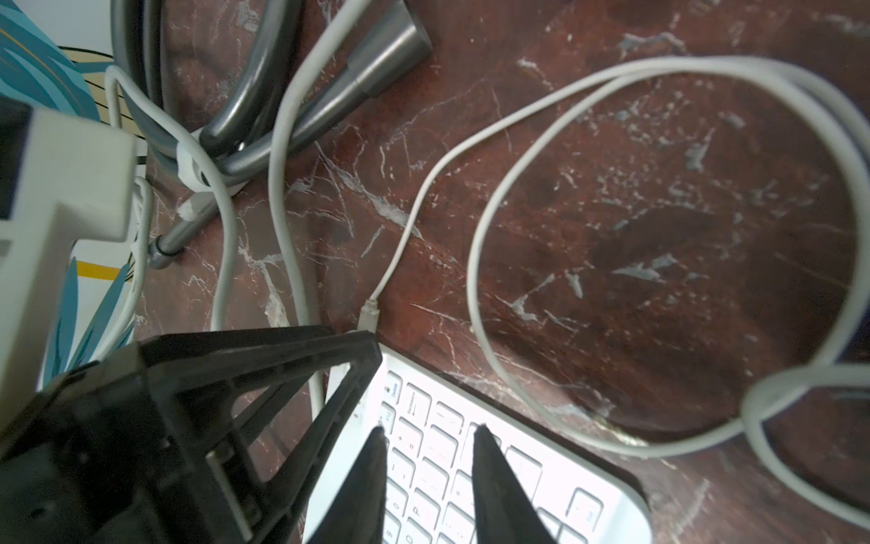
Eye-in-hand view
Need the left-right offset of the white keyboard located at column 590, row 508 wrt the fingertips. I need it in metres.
Right by 0.06m.
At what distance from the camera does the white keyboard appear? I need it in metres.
0.11m.
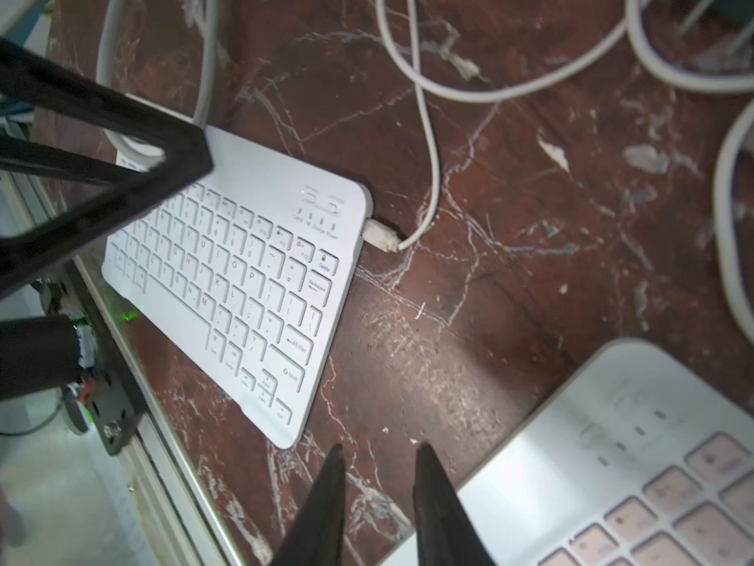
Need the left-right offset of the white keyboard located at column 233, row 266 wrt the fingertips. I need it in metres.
Left by 0.09m.
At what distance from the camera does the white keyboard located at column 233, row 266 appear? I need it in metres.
0.20m.
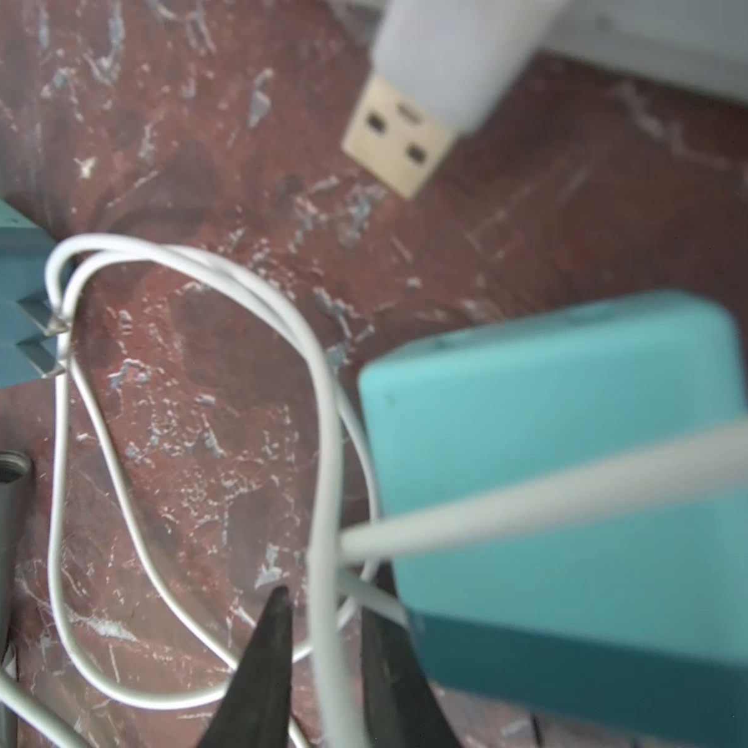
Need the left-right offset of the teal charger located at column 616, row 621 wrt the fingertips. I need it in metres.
Right by 0.03m.
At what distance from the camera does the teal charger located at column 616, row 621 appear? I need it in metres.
0.05m.
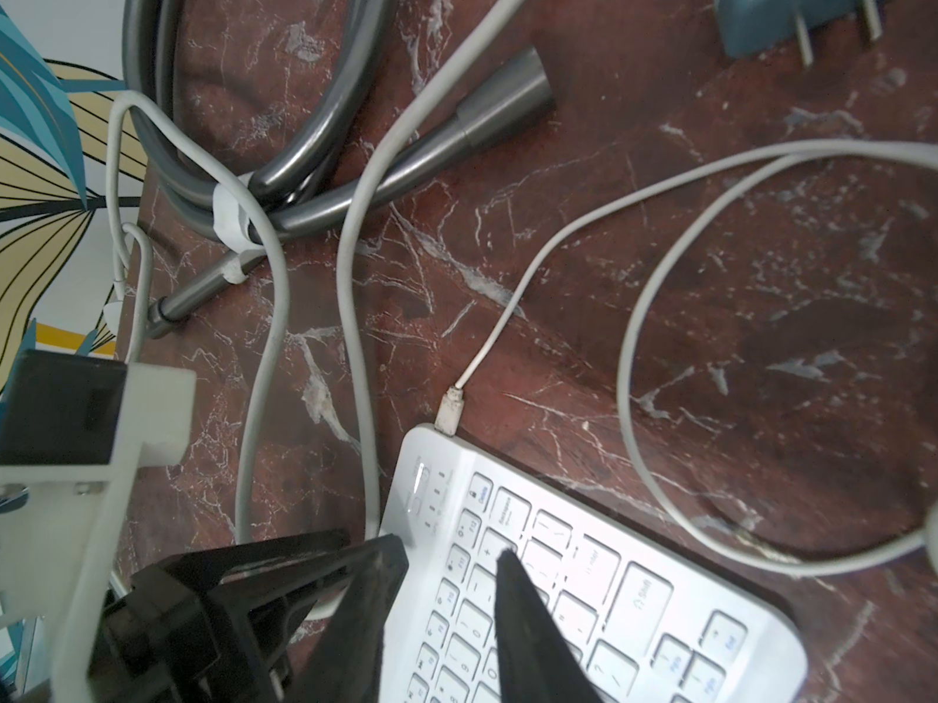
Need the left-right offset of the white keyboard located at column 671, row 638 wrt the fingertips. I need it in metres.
Right by 0.08m.
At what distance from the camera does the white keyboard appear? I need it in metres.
0.13m.
